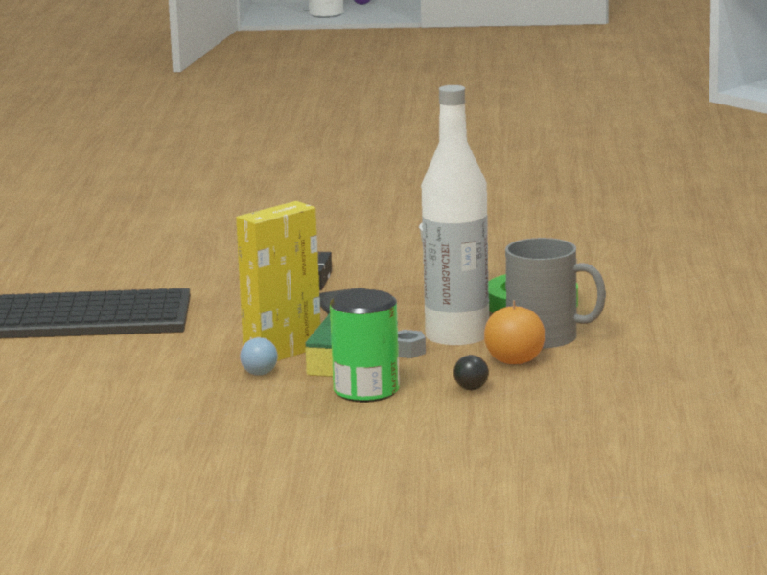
- how far is the ball at (471, 372) from the keyboard at (94, 312) in real life
[a] 0.52 metres [b] 1.05 metres
- [a] 0.52 metres
- Please tell me the depth of the can at (364, 345) as seen from the camera.
[a] 1.53 metres [b] 0.92 metres [c] 2.55 metres [d] 0.55 metres
- [c] 2.55 metres
- Judging by depth only, is the spot at (492, 218) nearer to the viewer than the bottle at (454, 232)?
[a] No [b] Yes
- [a] No
- So how far is the spot at (643, 501) from the bottle at (454, 232)?
[a] 2.26 metres [b] 0.51 metres [c] 1.08 metres
- [b] 0.51 metres
